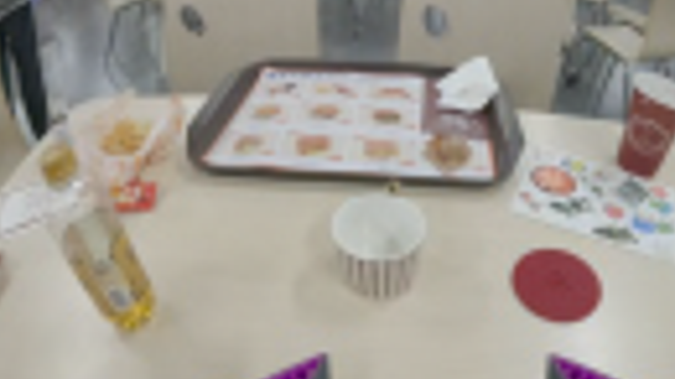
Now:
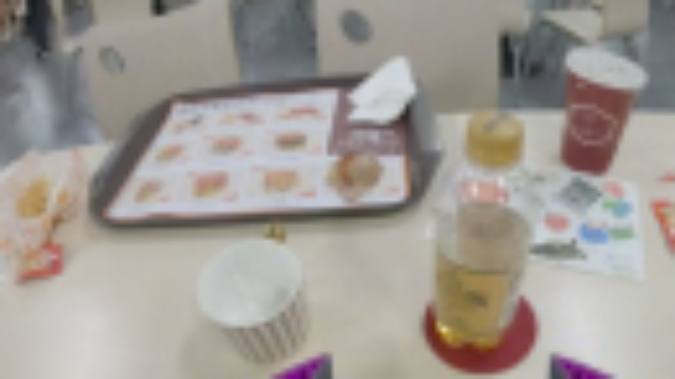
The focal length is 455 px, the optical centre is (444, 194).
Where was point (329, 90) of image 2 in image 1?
[416, 77]
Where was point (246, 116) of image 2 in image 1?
[340, 89]
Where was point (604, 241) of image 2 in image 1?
[652, 231]
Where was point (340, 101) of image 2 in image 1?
[427, 87]
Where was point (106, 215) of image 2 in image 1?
[204, 160]
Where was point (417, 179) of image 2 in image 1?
[502, 162]
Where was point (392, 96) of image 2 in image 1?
[476, 89]
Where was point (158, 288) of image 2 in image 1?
[266, 230]
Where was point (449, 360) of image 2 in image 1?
[532, 308]
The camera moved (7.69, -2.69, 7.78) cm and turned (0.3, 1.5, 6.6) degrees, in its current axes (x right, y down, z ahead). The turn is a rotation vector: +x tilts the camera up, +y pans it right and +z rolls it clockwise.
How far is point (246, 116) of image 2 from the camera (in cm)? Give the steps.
Match in image 1: (340, 89)
Lens distortion: too large to triangulate
Depth ~ 56.3 cm
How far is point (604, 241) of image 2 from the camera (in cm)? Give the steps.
Match in image 1: (652, 231)
Lens distortion: too large to triangulate
Depth ~ 41.8 cm
